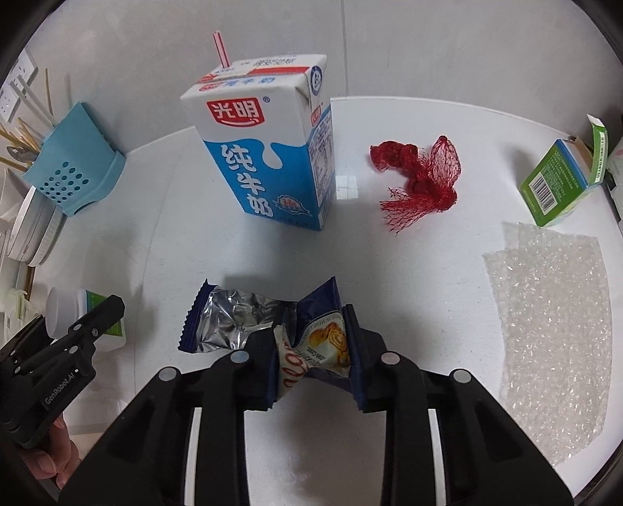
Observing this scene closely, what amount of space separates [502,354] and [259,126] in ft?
0.66

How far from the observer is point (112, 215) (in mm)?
209

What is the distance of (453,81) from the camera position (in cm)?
19.4

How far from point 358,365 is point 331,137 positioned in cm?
12.2

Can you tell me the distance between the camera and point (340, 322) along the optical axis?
0.10m

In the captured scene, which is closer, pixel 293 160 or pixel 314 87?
pixel 314 87

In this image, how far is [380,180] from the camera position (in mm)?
180

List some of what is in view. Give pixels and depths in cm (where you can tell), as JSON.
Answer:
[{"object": "green box", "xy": [557, 186]}, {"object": "crumpled blue wrapper", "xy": [307, 342], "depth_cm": 9.4}, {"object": "milk carton", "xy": [268, 155], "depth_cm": 11.3}]

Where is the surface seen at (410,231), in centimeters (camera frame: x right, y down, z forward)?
(6.6, -1.6, 16.1)

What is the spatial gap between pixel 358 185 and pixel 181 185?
170 millimetres

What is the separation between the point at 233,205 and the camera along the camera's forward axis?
0.610ft

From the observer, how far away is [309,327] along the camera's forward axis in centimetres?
10.2

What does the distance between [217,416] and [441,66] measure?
12.86 inches

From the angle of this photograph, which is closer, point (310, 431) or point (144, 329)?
point (310, 431)

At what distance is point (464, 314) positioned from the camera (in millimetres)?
134

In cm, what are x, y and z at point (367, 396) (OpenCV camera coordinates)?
(1.5, 4.3, 6.2)

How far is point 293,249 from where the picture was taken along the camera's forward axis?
0.17m

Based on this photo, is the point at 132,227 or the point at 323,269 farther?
the point at 132,227
